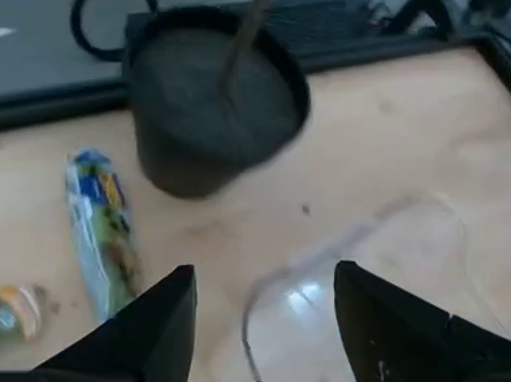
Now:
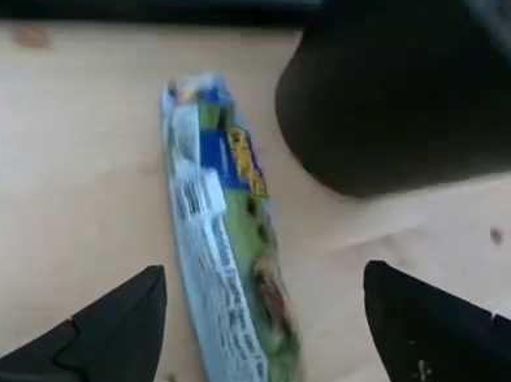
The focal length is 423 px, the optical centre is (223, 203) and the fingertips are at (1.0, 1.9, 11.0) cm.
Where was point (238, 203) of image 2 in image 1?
[100, 211]
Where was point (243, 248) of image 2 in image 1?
[101, 233]
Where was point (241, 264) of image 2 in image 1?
[98, 241]
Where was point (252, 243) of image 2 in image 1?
[106, 230]
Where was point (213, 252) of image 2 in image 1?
[87, 238]
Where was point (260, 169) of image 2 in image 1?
[122, 191]
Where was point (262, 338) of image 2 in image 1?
[108, 273]
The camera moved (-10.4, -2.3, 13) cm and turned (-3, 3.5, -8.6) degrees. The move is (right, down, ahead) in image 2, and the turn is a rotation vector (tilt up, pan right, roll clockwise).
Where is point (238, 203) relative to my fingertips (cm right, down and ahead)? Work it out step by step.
Same point in image 1: (100, 211)
Lens distortion: small
Corrected for the turn = (100, 211) rotated by (3, -3.5, 8.6) degrees = (73, 168)
Disparity in x = 73 - 238 = -165 px
Pixels from centre = 73 - 223 = -150 px
Depth = (focal length · move right - pixels from centre · move ahead) / disparity = (423 · (-10.4) - (-150) · 13) / (-165) = (-4399.2 - (-1950)) / (-165) = -2449.2 / (-165) = 14.8 cm
Right of the camera = (x - centre x) · depth / focal length = (238 - 223) · 14.8 / 423 = 0.5 cm
Down from the camera = (y - centre y) · depth / focal length = (203 - 203) · 14.8 / 423 = 0.0 cm
From the fingertips = (right, down, depth) - fingertips = (0.5, 0.0, 14.8) - (1.0, 1.9, 11.0) = (-0.5, -1.9, 3.8) cm
If I closed now, would that point be between the fingertips? no
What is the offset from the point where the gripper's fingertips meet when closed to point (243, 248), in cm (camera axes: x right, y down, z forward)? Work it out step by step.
Same point in image 1: (101, 233)
Lens distortion: small
Corrected for the turn = (101, 233) rotated by (3, -3.5, 8.6) degrees = (71, 190)
Disparity in x = 71 - 243 = -172 px
Pixels from centre = 71 - 223 = -152 px
Depth = (focal length · move right - pixels from centre · move ahead) / disparity = (423 · (-10.4) - (-152) · 13) / (-172) = (-4399.2 - (-1976)) / (-172) = -2423.2 / (-172) = 14.1 cm
Right of the camera = (x - centre x) · depth / focal length = (243 - 223) · 14.1 / 423 = 0.7 cm
Down from the camera = (y - centre y) · depth / focal length = (248 - 203) · 14.1 / 423 = 1.5 cm
From the fingertips = (right, down, depth) - fingertips = (0.7, 1.5, 14.1) - (1.0, 1.9, 11.0) = (-0.3, -0.4, 3.1) cm
If I closed now, would that point be between the fingertips? no
